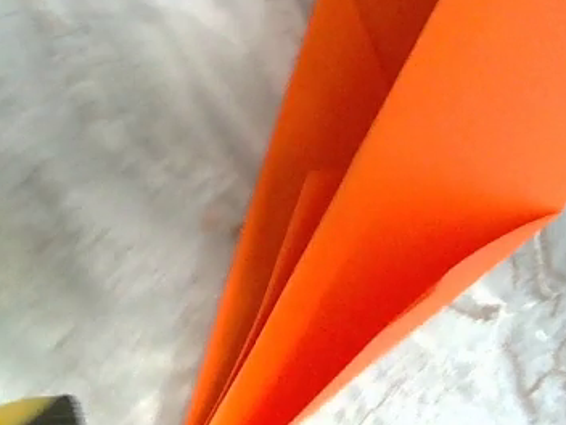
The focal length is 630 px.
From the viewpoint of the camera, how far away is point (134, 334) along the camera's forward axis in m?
0.127

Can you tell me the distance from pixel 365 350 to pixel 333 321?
1.4cm

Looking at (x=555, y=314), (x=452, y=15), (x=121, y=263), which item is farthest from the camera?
(x=555, y=314)

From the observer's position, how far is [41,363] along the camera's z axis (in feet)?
0.397

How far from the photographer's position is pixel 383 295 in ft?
0.419

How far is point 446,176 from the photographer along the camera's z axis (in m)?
0.118

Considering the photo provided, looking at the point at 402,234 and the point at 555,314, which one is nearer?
the point at 402,234

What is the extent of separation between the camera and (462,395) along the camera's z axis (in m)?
0.185

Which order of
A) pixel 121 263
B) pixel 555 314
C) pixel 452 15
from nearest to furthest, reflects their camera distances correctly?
1. pixel 452 15
2. pixel 121 263
3. pixel 555 314

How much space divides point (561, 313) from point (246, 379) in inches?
4.47

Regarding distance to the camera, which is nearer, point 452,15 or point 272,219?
point 452,15

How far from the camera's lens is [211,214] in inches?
4.83

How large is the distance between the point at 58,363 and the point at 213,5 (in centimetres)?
7.2

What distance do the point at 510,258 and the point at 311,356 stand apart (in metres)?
0.070

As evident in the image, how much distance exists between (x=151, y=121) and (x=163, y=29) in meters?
0.016

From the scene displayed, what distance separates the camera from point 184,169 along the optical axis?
4.57 inches

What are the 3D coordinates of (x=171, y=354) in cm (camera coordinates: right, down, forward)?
(-2.3, 2.9, 13.3)

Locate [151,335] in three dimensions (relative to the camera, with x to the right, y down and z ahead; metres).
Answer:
(-0.026, 0.025, 0.129)

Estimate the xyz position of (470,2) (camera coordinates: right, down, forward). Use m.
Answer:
(0.030, -0.034, 0.099)

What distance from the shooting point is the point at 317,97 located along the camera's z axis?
12.0cm

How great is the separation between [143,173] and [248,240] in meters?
0.026

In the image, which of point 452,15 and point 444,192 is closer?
point 452,15

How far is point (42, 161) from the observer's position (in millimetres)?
105
